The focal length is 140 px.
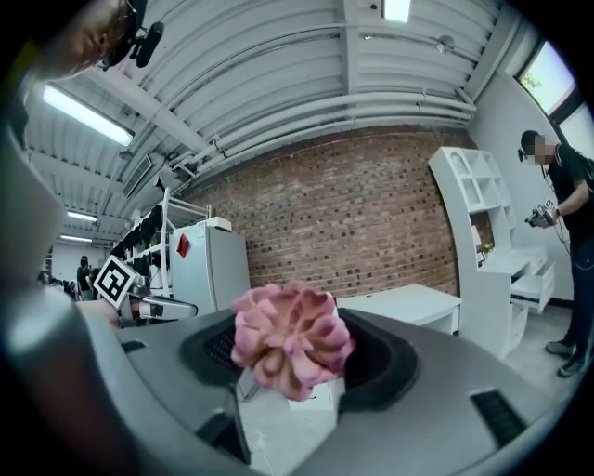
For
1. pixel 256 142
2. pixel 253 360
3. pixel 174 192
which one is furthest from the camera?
pixel 174 192

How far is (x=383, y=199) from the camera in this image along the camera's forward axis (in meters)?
1.222

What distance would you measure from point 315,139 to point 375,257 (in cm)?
148.7

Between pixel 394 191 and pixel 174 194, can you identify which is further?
pixel 174 194

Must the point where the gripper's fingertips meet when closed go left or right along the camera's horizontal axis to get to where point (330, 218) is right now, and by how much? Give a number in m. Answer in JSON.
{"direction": "right", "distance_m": 0.311}

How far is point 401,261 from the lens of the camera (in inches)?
44.26

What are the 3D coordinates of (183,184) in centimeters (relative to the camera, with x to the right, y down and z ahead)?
(-178.5, -84.7, 171.2)

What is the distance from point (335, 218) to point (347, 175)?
1.585ft

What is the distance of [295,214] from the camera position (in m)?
1.409

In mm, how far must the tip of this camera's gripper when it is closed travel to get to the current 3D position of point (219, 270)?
1090

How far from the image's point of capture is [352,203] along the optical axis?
1.290 m

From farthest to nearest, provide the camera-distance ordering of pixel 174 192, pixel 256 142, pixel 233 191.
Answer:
pixel 174 192 > pixel 233 191 > pixel 256 142

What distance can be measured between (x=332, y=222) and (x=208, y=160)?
184.4 centimetres

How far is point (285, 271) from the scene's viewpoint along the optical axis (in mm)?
1367

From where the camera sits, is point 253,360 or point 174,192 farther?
point 174,192

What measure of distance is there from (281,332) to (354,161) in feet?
5.428

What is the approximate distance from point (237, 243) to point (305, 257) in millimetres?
680

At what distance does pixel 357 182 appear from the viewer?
4.263 feet

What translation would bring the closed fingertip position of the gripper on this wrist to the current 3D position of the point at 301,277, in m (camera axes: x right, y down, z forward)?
(0.025, 0.313, 1.217)

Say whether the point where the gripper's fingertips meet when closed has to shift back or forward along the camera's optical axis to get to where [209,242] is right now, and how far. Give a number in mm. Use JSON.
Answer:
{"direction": "forward", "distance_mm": 833}

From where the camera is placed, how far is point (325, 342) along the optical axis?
0.069m

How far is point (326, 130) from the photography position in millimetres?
1428

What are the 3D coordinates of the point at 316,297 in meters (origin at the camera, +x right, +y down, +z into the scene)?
(0.010, 0.035, 0.082)

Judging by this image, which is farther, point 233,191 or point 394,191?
point 233,191

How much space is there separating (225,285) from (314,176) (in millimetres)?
1346

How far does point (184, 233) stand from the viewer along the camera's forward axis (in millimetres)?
967

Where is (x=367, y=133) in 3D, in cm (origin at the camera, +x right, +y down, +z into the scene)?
(80.6, -126.3, 133.8)
